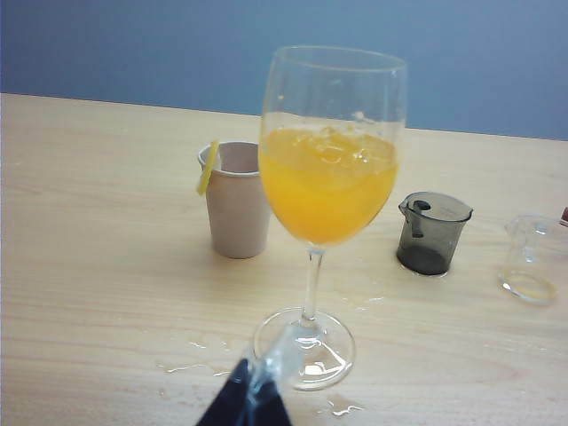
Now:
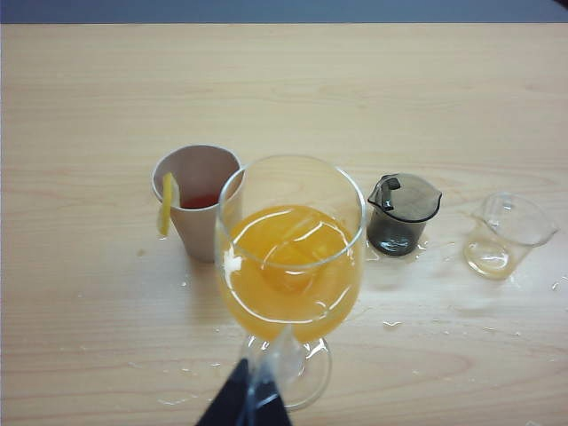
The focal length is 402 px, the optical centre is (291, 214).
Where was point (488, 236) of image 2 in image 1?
[524, 266]
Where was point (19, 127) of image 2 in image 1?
[82, 155]
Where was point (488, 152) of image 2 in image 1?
[515, 213]
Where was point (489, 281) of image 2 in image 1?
[532, 306]
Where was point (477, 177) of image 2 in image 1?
[507, 228]
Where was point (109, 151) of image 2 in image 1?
[156, 176]
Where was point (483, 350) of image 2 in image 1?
[529, 363]
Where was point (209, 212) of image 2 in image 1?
[247, 181]
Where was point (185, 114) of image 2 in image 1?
hidden
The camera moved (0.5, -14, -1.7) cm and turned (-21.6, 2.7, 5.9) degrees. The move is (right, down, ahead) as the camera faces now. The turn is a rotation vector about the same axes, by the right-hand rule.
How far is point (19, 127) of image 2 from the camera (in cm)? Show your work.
Same point in image 1: (82, 155)
Lens distortion: small
With the camera's turn undone = (82, 155) rotated by (21.6, -2.7, -5.9) degrees = (13, 7)
Parallax in y = 7 - 127 = -120 px
Pixels from centre = 7 - 214 = -207 px
Depth = (focal length * move down - pixels from centre * move ahead) / parallax = (402 * (-14) - (-207) * (-1.7)) / (-120) = (-5628 - 351.9) / (-120) = -5979.9 / (-120) = 49.8 cm
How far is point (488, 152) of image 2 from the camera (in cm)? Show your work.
Same point in image 1: (515, 213)
Lens distortion: small
With the camera's turn undone = (515, 213) rotated by (21.6, -2.7, -5.9) degrees = (499, 31)
Parallax in y = 31 - 152 = -121 px
Pixels from centre = 31 - 214 = -183 px
Depth = (focal length * move down - pixels from centre * move ahead) / parallax = (402 * (-14) - (-183) * (-1.7)) / (-121) = (-5628 - 311.1) / (-121) = -5939.1 / (-121) = 49.1 cm
